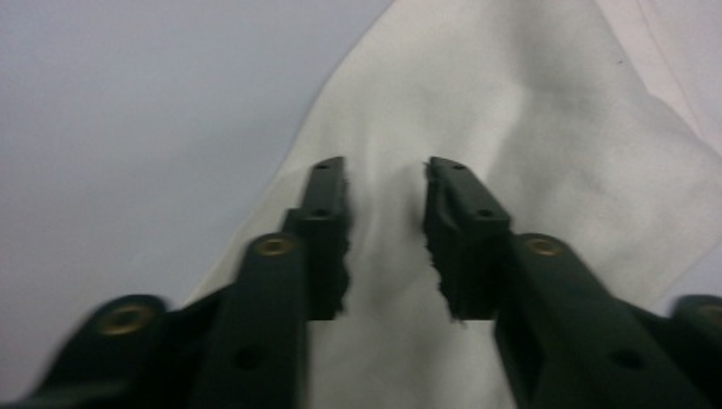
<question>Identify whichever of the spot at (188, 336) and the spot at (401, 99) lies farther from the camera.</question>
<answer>spot at (401, 99)</answer>
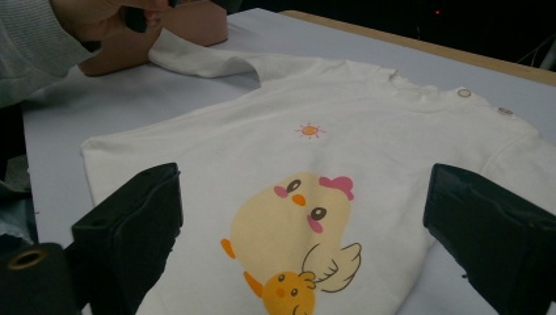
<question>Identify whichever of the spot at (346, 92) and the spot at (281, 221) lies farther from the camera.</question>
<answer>spot at (346, 92)</answer>
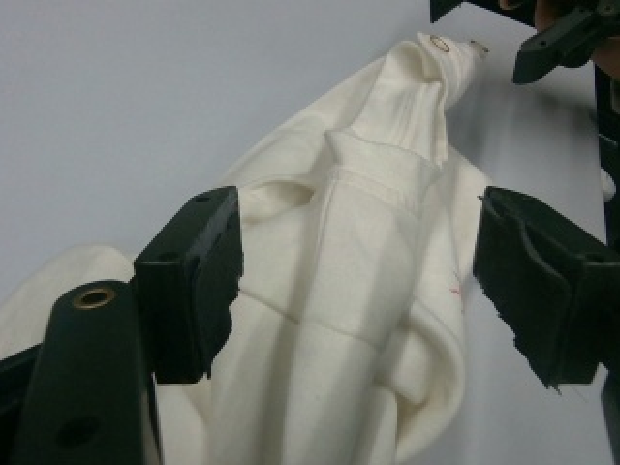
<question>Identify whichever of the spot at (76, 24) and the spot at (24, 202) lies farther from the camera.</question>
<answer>spot at (76, 24)</answer>
